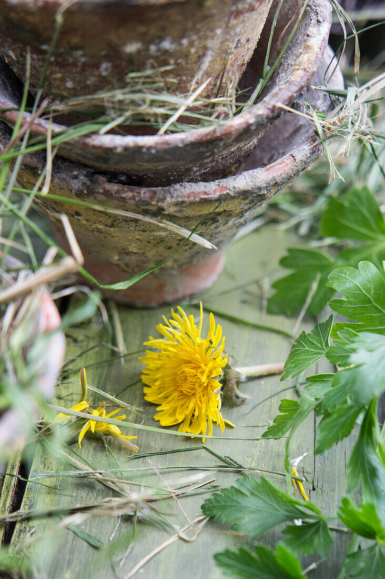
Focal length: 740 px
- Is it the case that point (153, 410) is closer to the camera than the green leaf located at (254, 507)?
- nope
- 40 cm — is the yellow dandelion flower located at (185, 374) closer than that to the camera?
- yep
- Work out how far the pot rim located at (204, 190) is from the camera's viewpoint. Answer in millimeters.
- roughly 231 mm
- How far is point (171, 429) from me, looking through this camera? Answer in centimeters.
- roughly 25.6 cm
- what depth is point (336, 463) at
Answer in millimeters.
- roughly 248 mm
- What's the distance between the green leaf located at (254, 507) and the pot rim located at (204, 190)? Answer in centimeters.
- roughly 9.7 cm
